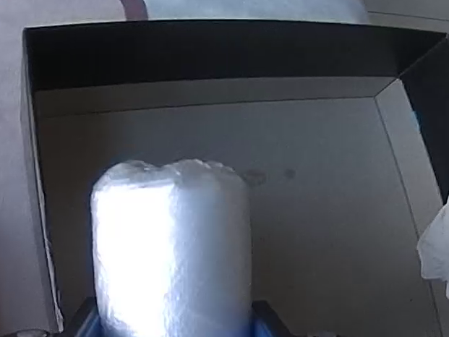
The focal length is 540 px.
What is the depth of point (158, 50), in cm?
20.6
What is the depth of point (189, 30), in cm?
19.6
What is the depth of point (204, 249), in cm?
12.7
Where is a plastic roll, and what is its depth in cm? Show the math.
Position in the image: (172, 228)
Opposite edges: (99, 313), (249, 308)
Size in pixels = √((249 - 99)² + (313 - 308)²) = 150 px
Actual size ≈ 3.8 cm
Distance = focal length · actual size / size in pixels = 540 · 3.8 / 150 = 13.7 cm
